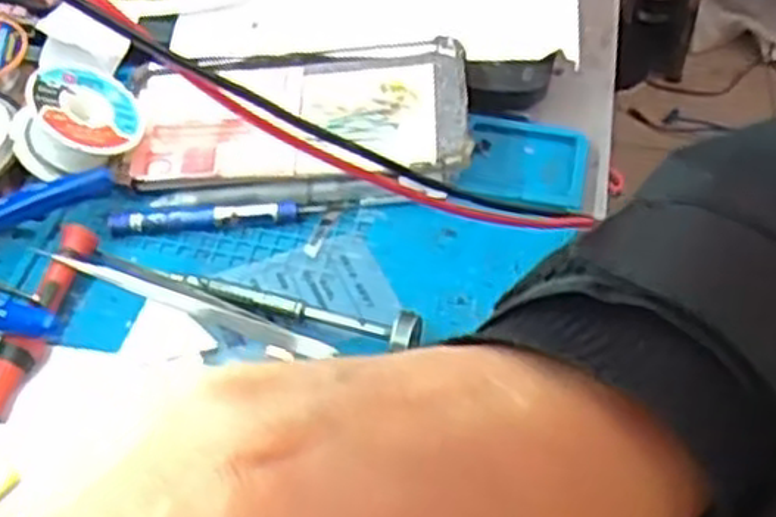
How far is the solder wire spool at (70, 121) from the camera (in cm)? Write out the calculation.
Endpoints: (16, 121), (142, 121)
True size: about 5.8 cm
Size in pixels = 142 - 16 = 126 px
Focal length: about 970 px
Depth = focal length * true size / size in pixels = 970 * 5.8 / 126 = 44.7 cm
